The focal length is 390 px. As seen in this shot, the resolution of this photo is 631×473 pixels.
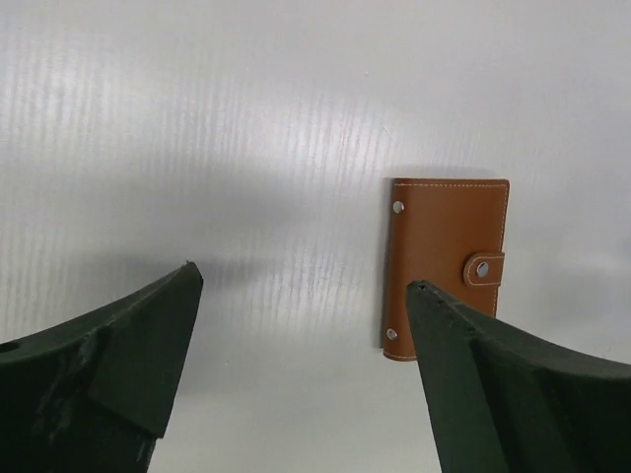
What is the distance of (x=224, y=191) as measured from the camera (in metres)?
0.178

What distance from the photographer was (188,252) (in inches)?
6.96

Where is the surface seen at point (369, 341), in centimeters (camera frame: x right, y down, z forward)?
(3.0, 5.9, 22.8)

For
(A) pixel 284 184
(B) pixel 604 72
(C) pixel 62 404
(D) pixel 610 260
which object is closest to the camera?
(C) pixel 62 404

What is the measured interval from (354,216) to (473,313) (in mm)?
111

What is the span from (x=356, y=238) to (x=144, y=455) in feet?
0.458

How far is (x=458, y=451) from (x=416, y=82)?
180 mm

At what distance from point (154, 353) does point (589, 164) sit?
12.26 inches

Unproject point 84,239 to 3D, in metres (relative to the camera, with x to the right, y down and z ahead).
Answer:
(-0.097, -0.001, 0.159)

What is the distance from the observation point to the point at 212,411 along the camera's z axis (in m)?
0.196

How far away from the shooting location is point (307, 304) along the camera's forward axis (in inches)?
8.14

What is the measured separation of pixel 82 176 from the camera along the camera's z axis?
0.506ft

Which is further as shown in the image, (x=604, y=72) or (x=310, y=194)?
(x=604, y=72)

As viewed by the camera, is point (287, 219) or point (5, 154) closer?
point (5, 154)

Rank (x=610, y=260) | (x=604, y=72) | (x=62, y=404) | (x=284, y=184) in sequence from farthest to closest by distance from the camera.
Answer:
(x=610, y=260) > (x=604, y=72) > (x=284, y=184) > (x=62, y=404)

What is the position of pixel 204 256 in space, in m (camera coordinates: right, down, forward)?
(-0.053, 0.007, 0.180)

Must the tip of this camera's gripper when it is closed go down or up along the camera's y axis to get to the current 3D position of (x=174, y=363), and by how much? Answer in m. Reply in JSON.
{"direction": "down", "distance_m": 0.023}

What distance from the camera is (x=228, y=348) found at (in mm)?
193

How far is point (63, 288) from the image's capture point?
0.159 meters

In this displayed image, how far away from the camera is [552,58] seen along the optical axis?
0.246m

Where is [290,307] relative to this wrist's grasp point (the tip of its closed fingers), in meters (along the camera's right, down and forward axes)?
(-0.008, 0.016, 0.054)

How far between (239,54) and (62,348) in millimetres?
140

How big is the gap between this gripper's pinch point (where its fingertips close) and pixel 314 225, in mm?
58

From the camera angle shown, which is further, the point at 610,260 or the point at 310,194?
the point at 610,260

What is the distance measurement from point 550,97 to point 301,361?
23.2 cm

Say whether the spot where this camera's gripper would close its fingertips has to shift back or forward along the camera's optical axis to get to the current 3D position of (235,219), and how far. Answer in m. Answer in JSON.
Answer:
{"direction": "forward", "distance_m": 0.033}

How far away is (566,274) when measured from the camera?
0.963ft
